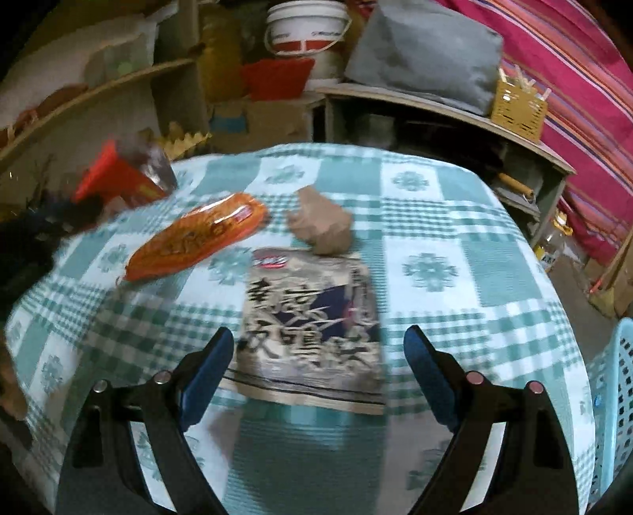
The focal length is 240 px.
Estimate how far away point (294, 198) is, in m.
0.26
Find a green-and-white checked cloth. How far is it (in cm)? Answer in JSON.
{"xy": [453, 267], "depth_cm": 18.7}
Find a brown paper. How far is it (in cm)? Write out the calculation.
Location: (319, 222)
Edges: (307, 243), (334, 203)
Apparent size = √((334 − 307)² + (243 − 203)²) = 48 px
Physical size ≈ 3.5 cm
Distance = focal length × physical size ÷ apparent size = 240 × 3.5 ÷ 48 = 17.5 cm
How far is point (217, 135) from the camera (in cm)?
64.2
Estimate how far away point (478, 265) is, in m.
0.19
